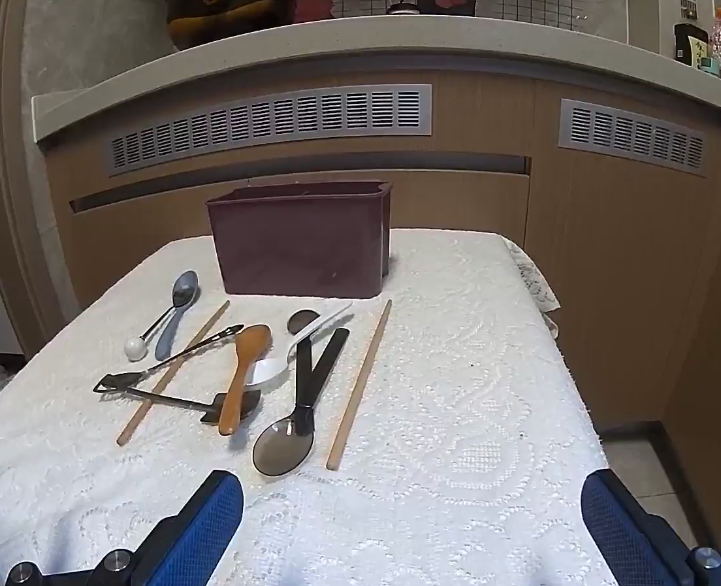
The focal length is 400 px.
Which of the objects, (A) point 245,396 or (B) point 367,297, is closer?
(A) point 245,396

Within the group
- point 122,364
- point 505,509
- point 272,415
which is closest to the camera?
point 505,509

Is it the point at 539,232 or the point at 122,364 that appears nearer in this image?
the point at 122,364

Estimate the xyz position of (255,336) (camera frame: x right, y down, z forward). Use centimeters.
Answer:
(-8.9, 3.5, 33.0)

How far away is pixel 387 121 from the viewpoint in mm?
560

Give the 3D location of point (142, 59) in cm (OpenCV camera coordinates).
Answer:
(-64.9, -69.9, 90.3)

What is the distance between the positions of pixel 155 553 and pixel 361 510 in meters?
0.14

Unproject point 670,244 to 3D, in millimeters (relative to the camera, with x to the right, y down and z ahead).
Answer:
(532, -108, 548)

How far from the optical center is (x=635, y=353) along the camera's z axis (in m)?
0.65

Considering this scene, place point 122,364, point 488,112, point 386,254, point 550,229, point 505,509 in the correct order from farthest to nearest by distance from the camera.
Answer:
point 550,229 > point 488,112 > point 386,254 > point 122,364 > point 505,509

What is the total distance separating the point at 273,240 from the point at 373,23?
355 mm

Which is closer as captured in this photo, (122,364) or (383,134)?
(122,364)

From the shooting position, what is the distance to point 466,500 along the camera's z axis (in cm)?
18.1

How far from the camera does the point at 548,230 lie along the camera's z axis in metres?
0.59

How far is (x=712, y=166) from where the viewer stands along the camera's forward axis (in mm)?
473

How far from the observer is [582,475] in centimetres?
18.3

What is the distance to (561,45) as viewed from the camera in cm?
44.3

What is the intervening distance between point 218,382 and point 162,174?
51.4 cm

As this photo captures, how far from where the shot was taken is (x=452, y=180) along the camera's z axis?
58.3 centimetres

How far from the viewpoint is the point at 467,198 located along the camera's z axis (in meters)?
0.59

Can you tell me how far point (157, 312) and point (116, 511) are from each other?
268 mm

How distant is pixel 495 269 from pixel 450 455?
29.2 centimetres

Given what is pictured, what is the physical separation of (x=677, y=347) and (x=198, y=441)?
0.84 meters
